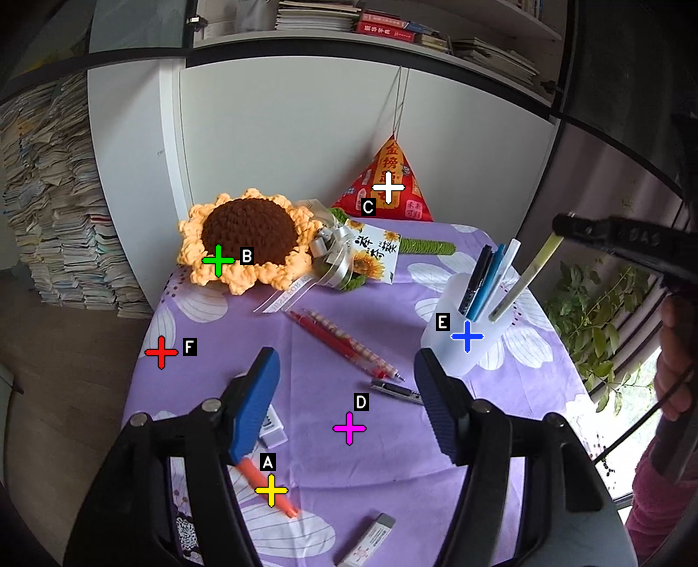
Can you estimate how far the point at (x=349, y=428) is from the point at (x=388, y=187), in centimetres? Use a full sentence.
Measured point to point, the point at (x=388, y=187) and the point at (x=349, y=428) are 45.5 cm apart.
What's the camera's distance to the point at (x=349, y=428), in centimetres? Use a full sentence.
The image puts the point at (x=349, y=428) at a depth of 22.2 cm.
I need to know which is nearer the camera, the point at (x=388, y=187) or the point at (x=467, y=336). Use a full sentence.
The nearer to the camera, of the point at (x=388, y=187) and the point at (x=467, y=336), is the point at (x=467, y=336).
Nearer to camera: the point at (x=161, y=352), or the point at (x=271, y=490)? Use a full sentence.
Between the point at (x=161, y=352) and the point at (x=271, y=490), the lens is nearest to the point at (x=271, y=490).
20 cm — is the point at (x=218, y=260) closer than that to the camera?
nope
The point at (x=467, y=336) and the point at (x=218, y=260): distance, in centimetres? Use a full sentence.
The straight-line distance between the point at (x=467, y=336) and the point at (x=218, y=260) is 28.1 cm.
